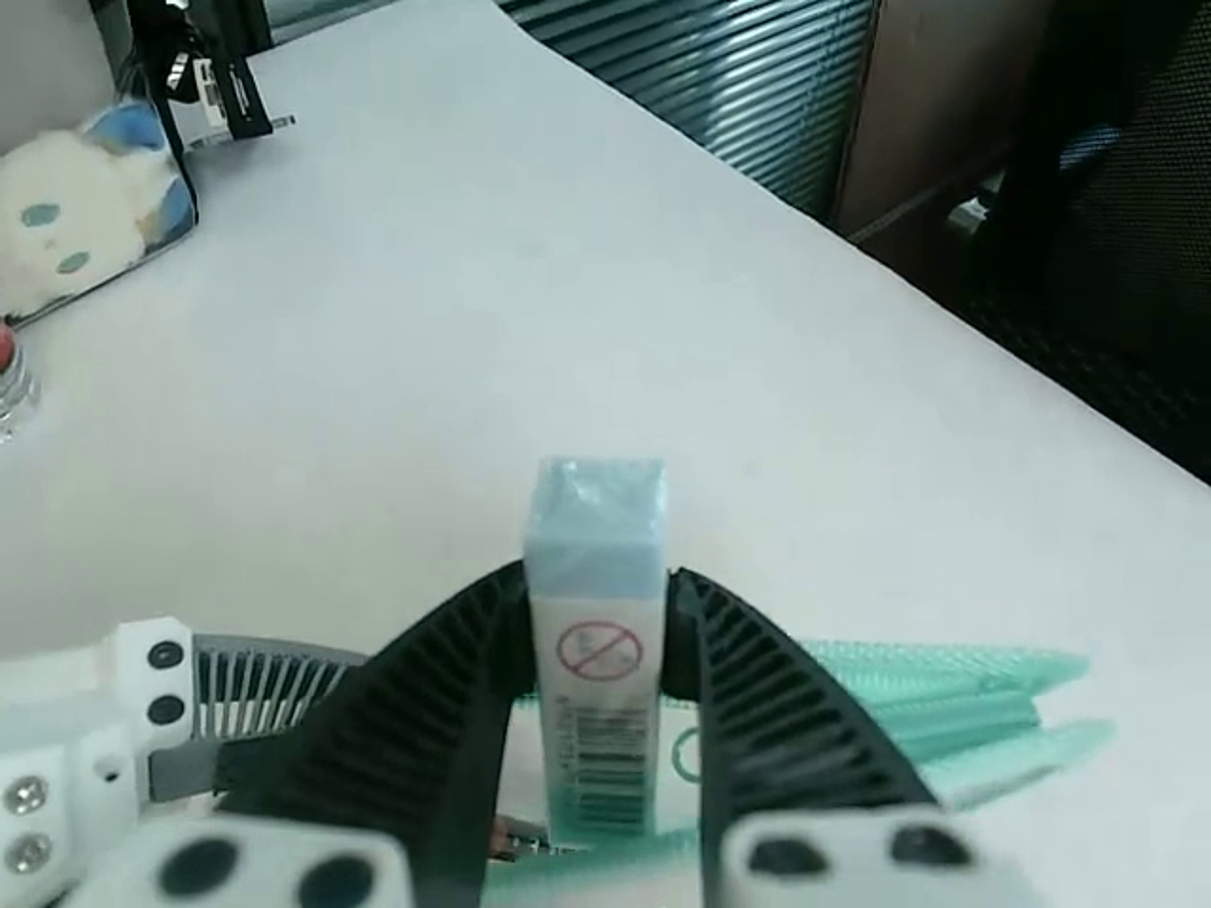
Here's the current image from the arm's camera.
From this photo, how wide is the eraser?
2 cm
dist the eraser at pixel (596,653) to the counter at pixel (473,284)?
38 cm
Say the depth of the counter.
48 cm
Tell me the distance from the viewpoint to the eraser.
12 cm
